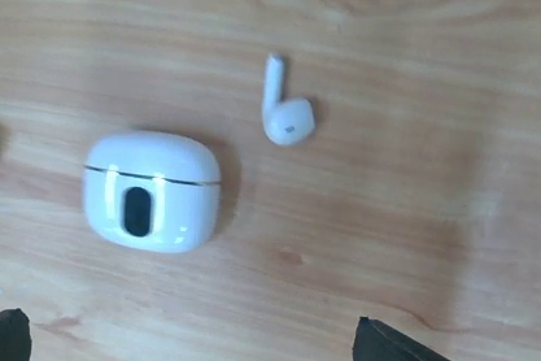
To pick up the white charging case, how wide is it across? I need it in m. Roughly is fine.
0.05 m.

